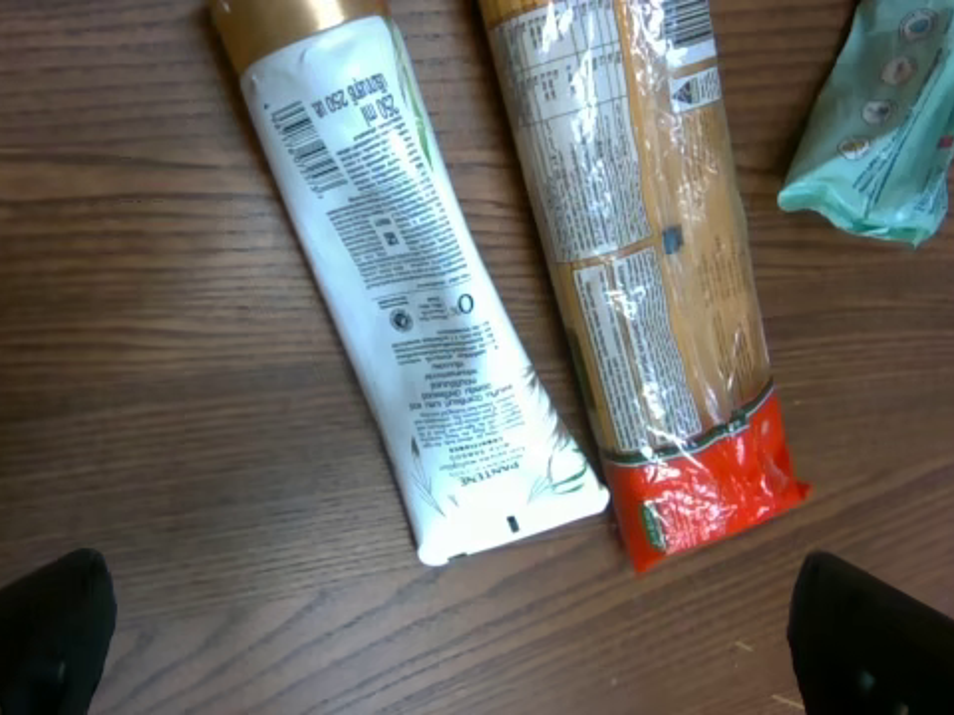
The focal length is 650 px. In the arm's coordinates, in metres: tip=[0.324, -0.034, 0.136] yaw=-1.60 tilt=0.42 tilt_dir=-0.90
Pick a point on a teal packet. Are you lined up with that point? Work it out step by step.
Teal packet: pixel (927, 46)
Where the gripper would land: (305, 379)
Gap right in the picture ≈ 0.247 m
Gap up in the picture ≈ 0.129 m
Picture right, in the arm's axes = (cos(yaw), sin(yaw)) = (cos(-1.60), sin(-1.60)) = (-0.029, -1.000)
Picture up, in the arm's axes = (-sin(yaw), cos(yaw)) = (1.000, -0.029)
Move = gap right · picture right + gap up · picture up = 0.247 · (-0.029, -1.000) + 0.129 · (1.000, -0.029) = (0.122, -0.251) m
Target = tip + move = (0.324, -0.034) + (0.122, -0.251) = (0.446, -0.285) m
Length of the move = √(0.122² + (-0.251)²) = 0.279 m
Lined up (within 0.02 m)? 0.279 ≥ 0.02, so no
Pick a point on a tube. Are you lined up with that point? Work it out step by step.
Tube: pixel (493, 475)
Where the gripper would land: (305, 379)
Gap right in the picture ≈ 0.060 m
Gap up in the picture ≈ -0.030 m
Picture right, in the arm's axes = (cos(yaw), sin(yaw)) = (cos(-1.60), sin(-1.60)) = (-0.029, -1.000)
Picture up, in the arm's axes = (-sin(yaw), cos(yaw)) = (1.000, -0.029)
Move = gap right · picture right + gap up · picture up = 0.060 · (-0.029, -1.000) + (-0.030) · (1.000, -0.029) = (-0.032, -0.059) m
Target = tip + move = (0.324, -0.034) + (-0.032, -0.059) = (0.292, -0.093) m
Length of the move = √((-0.032)² + (-0.059)²) = 0.067 m
Lined up (within 0.02 m)? 0.067 ≥ 0.02, so no
